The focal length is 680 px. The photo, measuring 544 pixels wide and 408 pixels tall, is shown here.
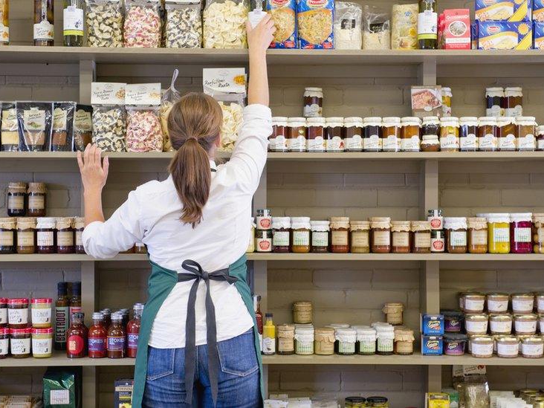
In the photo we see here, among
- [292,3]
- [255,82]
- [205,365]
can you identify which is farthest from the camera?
[292,3]

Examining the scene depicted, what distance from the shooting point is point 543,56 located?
3038 mm

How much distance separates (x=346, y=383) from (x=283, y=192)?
98cm

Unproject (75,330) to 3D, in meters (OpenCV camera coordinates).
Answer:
(-0.85, 0.54, 2.93)

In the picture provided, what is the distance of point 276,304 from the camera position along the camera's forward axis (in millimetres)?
3334

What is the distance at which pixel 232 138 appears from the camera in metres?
2.92

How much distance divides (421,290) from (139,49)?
1.72 m

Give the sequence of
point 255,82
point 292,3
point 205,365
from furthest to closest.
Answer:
point 292,3
point 255,82
point 205,365

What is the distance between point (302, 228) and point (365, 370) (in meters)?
0.86

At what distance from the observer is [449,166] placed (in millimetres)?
3339

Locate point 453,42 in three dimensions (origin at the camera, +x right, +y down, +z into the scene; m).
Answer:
(0.80, -0.71, 3.03)

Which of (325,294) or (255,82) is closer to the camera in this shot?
(255,82)

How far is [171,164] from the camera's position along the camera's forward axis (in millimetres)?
1922

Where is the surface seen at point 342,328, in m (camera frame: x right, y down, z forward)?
(0.32, 0.56, 3.11)

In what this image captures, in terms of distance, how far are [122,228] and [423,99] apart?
64.8 inches

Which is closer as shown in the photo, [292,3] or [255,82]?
[255,82]

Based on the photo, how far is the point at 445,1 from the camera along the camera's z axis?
3.35 metres

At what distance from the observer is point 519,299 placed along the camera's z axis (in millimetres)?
3110

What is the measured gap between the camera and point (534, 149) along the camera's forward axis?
9.90 ft

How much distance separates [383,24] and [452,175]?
32.1 inches

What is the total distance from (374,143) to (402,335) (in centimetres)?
86

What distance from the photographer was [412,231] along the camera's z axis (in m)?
3.02
